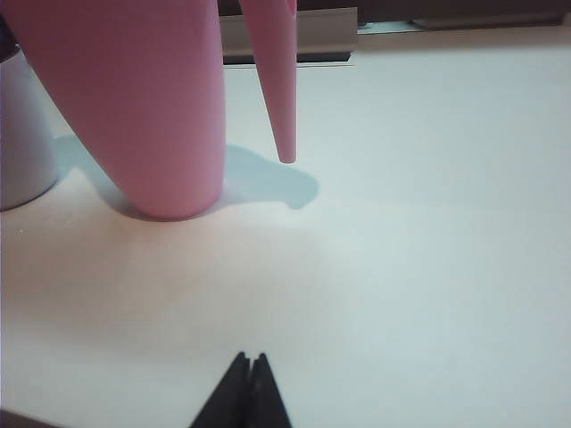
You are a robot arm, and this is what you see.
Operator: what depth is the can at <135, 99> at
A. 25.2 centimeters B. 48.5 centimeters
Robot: A.
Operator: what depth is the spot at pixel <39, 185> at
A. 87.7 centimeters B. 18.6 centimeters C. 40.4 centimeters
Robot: C.
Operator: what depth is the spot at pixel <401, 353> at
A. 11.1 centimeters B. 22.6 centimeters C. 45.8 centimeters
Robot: B.
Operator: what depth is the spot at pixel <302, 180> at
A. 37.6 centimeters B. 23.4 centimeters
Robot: A.
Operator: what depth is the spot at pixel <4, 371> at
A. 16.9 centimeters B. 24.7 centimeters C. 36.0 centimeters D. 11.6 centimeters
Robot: B.
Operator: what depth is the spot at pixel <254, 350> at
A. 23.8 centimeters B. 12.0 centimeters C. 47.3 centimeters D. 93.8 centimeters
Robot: A.
